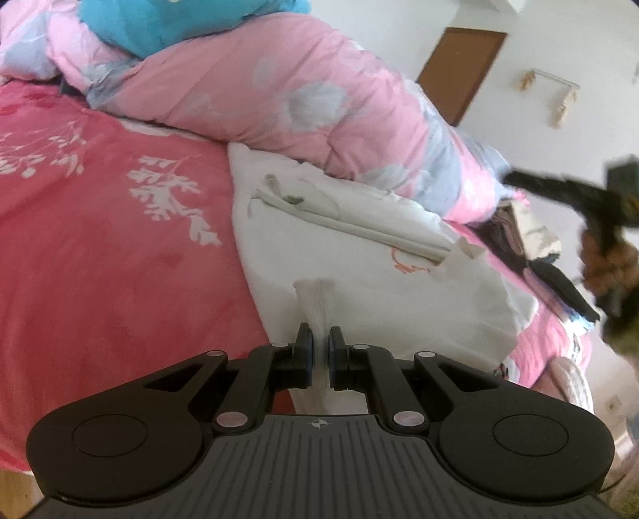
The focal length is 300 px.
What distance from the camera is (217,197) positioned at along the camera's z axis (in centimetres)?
27.0

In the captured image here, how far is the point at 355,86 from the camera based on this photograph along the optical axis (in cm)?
40.9

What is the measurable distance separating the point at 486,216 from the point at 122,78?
909 mm

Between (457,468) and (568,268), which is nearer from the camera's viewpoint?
(457,468)

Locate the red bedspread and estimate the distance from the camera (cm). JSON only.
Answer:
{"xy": [100, 248], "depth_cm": 14.6}

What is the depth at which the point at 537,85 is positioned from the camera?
1.407 m

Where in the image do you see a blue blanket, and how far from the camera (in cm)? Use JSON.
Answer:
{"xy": [192, 20], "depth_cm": 24.5}

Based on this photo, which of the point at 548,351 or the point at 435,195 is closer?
the point at 548,351

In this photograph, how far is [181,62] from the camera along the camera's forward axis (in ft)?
0.983

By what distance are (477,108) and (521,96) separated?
0.414 m

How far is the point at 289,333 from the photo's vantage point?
0.514ft

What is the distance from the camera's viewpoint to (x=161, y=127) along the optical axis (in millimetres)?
371

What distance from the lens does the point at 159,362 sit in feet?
0.389

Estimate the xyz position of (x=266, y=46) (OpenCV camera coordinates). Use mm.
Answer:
(-74, -291, 325)

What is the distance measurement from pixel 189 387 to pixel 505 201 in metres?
0.952

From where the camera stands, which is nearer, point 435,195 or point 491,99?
point 435,195

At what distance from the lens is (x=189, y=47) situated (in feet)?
0.950

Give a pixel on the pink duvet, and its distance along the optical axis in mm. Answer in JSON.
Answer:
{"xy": [280, 92], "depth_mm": 379}

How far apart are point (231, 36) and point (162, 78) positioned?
10.8 centimetres

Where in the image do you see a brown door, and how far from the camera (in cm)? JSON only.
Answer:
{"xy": [463, 72], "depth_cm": 200.4}

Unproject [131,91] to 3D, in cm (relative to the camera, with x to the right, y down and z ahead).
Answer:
(-26.1, -23.2, 30.0)

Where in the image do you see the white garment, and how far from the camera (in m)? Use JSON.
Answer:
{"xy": [360, 256], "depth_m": 0.303}
